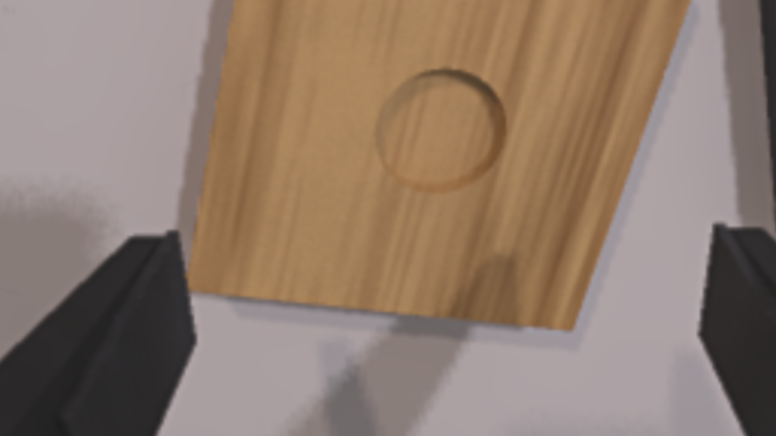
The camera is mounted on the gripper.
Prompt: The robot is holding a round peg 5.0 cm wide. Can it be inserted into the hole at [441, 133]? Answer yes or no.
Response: No.

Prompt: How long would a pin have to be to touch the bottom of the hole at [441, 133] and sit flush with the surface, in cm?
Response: 0.4 cm.

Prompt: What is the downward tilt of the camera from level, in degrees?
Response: 62°.

